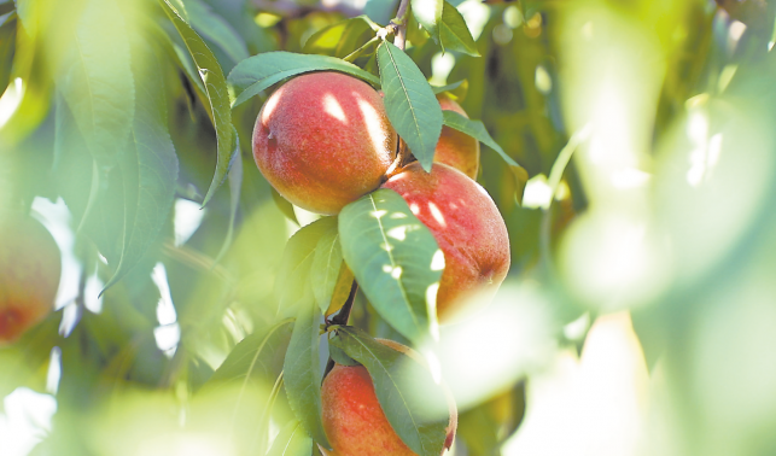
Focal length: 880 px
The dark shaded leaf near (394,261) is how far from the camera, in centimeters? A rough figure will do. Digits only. 37
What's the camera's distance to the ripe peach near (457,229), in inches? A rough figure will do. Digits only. 17
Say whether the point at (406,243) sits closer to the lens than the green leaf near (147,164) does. yep
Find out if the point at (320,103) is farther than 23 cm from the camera yep
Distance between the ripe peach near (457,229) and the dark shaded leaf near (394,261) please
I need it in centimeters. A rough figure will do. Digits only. 7
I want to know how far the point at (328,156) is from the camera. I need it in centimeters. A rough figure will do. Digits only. 43
